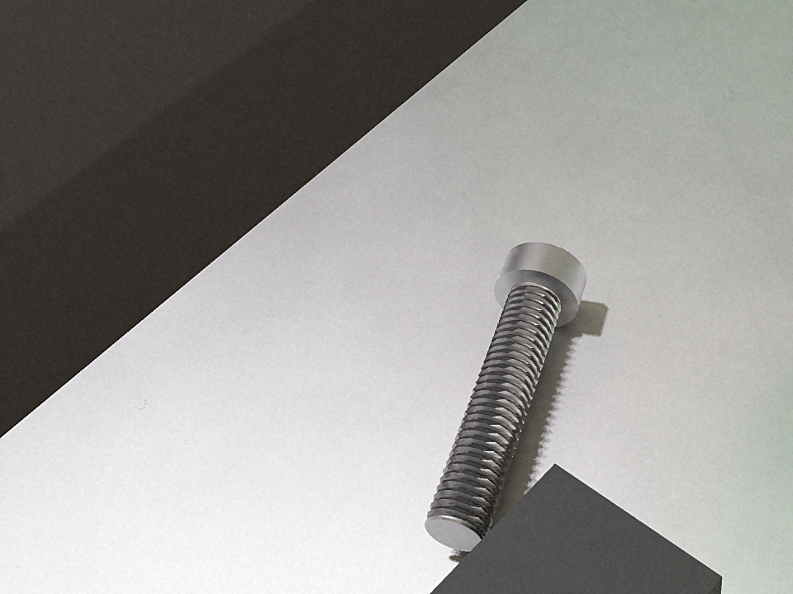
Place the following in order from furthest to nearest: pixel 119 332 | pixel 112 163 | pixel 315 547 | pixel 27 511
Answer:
pixel 119 332 → pixel 112 163 → pixel 27 511 → pixel 315 547

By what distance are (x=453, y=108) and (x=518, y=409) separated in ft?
0.506

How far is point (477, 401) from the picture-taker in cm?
26.9

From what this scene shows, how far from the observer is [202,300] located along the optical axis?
34.1cm

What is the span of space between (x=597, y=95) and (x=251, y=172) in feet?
1.225

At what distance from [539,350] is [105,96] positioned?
398mm

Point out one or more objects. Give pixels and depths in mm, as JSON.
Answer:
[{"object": "bolt", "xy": [504, 389], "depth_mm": 268}]

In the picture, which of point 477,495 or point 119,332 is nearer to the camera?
point 477,495

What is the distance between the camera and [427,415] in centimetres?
29.1

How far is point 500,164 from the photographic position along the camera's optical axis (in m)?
0.357

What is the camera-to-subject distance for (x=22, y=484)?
0.994 ft

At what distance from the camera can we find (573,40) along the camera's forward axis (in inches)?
15.67

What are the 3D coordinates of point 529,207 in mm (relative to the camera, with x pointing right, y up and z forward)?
(44, 30, 340)

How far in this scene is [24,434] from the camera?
12.45 inches

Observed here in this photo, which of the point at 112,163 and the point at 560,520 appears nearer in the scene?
the point at 560,520

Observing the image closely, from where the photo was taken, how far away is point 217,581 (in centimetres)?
26.8

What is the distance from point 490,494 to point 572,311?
0.221 feet

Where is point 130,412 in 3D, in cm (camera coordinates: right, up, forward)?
(-8.1, -3.5, 31.4)
